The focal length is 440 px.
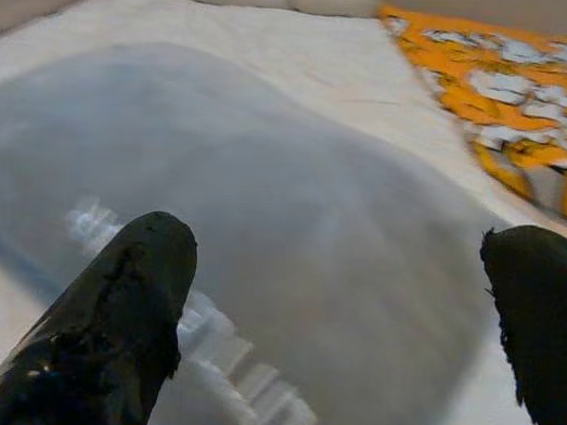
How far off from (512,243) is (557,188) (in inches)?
17.24

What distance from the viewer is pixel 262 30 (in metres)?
0.89

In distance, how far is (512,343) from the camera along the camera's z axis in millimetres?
88

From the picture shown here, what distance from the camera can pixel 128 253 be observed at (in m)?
0.08

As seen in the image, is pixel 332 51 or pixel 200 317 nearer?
pixel 200 317

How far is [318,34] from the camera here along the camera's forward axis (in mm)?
912

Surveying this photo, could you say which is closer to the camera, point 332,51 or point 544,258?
point 544,258

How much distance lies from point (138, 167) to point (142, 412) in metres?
0.17

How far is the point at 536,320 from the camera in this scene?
0.264 feet

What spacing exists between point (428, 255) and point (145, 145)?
0.502 ft

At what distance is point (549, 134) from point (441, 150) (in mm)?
175

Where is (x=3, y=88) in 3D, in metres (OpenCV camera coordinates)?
(-0.186, -0.083, 0.303)

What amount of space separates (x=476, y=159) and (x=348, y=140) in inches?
14.48

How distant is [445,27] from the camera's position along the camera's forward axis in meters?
1.04

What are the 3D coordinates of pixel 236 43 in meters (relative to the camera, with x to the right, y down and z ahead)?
(-0.086, -0.310, 0.811)

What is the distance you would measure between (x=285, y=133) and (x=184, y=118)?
5.7 centimetres

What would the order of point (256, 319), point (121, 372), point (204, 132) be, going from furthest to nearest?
point (204, 132), point (256, 319), point (121, 372)

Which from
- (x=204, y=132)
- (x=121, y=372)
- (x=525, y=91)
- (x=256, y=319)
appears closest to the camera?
(x=121, y=372)

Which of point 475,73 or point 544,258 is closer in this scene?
point 544,258

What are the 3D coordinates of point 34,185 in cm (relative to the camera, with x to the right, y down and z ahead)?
(-13.5, -1.4, 24.6)

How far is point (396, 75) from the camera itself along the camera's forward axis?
772 millimetres

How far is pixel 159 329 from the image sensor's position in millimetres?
79

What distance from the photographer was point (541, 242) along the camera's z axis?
85mm
